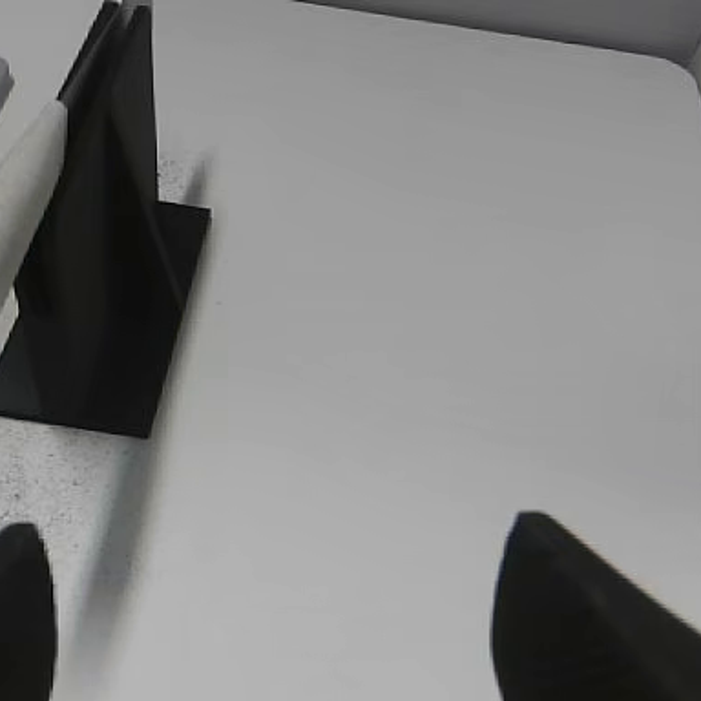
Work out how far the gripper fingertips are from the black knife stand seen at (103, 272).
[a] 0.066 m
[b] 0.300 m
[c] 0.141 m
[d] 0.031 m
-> [b]
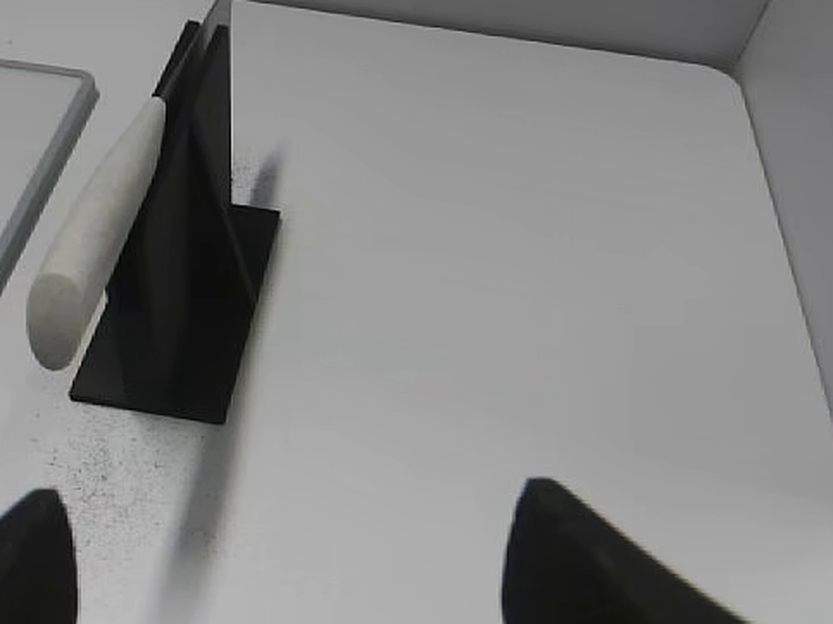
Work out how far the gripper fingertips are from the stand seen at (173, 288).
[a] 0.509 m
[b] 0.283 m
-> [b]
